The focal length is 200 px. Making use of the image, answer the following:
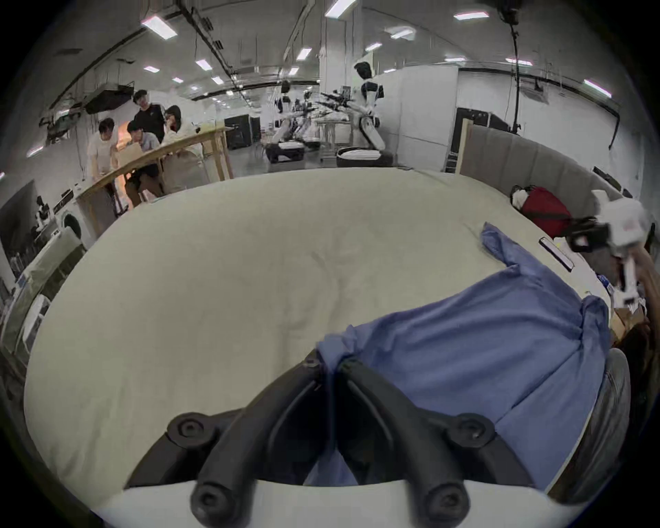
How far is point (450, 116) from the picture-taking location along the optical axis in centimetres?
172.9

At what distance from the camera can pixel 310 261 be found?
0.30 m

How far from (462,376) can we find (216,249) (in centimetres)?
41.5

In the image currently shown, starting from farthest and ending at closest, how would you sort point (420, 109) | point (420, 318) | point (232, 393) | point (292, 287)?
point (420, 109) → point (292, 287) → point (420, 318) → point (232, 393)

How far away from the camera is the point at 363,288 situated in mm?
255

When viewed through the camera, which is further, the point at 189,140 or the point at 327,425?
the point at 189,140

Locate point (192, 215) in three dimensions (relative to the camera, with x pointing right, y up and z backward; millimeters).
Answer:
(-404, 143, -470)

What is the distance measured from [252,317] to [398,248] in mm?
258

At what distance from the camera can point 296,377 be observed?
79mm

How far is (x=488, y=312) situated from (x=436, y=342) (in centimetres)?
9.1

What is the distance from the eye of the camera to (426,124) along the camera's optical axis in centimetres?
212.6

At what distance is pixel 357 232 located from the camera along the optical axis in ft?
1.20

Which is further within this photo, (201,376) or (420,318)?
(420,318)

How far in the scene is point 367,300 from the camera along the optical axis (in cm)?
23.9

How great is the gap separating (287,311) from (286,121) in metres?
3.77

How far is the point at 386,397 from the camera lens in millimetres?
64

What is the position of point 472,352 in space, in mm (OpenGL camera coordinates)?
(148, -92, -156)

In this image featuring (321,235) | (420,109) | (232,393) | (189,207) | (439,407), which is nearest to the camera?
(439,407)

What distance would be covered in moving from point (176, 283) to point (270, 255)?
170 millimetres

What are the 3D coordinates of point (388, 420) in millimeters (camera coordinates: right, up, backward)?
(21, -57, -54)

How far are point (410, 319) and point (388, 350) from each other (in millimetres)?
55

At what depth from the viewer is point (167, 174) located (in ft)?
5.00

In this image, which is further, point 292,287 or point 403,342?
point 292,287
